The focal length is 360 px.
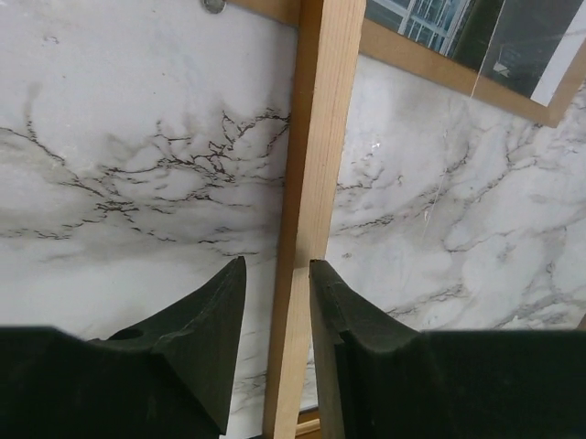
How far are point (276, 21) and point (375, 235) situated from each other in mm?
117

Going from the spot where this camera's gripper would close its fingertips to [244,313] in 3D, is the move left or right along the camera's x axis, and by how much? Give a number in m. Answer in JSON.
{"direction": "left", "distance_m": 0.021}

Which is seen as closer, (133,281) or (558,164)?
(133,281)

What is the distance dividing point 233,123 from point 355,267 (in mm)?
107

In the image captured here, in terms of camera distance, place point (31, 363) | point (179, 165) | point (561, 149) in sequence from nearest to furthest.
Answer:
point (31, 363)
point (179, 165)
point (561, 149)

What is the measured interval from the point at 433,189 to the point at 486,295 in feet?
0.39

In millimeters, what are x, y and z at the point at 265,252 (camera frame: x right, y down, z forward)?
(-15, 14, 179)

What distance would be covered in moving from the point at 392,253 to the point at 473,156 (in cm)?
6.9

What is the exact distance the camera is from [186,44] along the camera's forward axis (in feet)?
0.41

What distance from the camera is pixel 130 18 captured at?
0.380 feet

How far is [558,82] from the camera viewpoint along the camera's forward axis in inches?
7.19

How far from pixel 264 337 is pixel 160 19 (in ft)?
0.53

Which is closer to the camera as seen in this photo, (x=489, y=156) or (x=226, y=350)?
(x=226, y=350)

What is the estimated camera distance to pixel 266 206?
166 mm

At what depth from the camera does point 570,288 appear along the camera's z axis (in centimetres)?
30.3

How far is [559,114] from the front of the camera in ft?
0.64

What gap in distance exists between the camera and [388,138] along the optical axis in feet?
0.56

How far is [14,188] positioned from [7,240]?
2.2 cm

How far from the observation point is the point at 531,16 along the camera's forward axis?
160mm

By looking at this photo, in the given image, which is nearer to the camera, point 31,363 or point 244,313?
point 31,363

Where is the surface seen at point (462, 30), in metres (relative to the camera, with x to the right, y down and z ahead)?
(0.072, -0.083, 0.153)

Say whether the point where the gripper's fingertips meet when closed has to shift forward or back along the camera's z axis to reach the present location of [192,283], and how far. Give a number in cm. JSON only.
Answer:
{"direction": "forward", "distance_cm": 2.4}

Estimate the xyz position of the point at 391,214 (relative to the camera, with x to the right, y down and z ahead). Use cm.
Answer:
(5.2, -0.5, 19.4)

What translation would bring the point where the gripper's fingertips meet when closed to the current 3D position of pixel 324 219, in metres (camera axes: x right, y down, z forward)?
(0.019, -0.021, 0.003)

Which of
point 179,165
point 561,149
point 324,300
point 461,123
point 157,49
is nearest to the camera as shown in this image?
point 324,300

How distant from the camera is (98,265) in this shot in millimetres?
153

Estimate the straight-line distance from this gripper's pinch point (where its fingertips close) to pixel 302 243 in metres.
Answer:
0.01
